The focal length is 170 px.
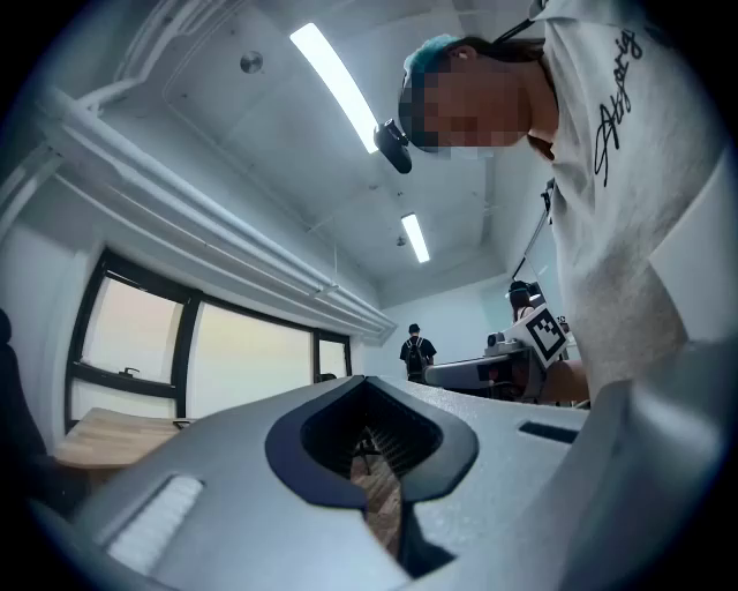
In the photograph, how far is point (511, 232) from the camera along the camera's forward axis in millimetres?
2488

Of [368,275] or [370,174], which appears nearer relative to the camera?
[370,174]

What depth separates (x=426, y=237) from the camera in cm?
328.1

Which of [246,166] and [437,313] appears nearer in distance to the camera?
[246,166]

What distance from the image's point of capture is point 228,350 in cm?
141.3

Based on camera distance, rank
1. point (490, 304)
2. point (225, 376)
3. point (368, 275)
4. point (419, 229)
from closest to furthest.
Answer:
point (225, 376) < point (419, 229) < point (490, 304) < point (368, 275)

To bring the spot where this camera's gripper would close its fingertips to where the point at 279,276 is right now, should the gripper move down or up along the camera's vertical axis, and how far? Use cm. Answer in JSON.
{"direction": "up", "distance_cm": 17.0}

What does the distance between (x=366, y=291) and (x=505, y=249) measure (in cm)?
307.8

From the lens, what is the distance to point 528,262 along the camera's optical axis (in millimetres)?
2332

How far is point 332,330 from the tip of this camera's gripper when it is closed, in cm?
289.7

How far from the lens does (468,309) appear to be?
10.838ft

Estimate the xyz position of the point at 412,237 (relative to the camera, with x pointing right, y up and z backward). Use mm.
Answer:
(675, 763, -2495)

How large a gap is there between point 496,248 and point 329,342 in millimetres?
4007

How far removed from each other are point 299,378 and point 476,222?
4049mm

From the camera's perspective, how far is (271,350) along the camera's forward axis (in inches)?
73.11

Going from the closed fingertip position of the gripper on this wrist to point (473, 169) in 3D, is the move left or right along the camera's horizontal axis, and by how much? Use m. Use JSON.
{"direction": "right", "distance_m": 1.563}

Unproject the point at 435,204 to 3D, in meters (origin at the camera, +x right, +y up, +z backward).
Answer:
(1.134, 1.385, -2.626)

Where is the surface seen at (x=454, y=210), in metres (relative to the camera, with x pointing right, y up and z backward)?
(1.552, 1.372, -2.743)

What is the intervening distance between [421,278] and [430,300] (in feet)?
1.99

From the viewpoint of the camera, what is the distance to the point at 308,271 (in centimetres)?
160.3

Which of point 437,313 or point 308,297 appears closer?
point 308,297

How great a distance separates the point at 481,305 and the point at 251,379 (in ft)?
13.04

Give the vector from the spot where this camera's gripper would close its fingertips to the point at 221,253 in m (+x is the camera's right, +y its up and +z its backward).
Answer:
(-1.226, 0.350, -1.104)

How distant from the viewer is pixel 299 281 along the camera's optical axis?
1730mm

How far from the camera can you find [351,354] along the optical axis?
3.16m

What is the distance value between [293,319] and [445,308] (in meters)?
2.98

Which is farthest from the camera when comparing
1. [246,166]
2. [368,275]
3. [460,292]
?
[368,275]
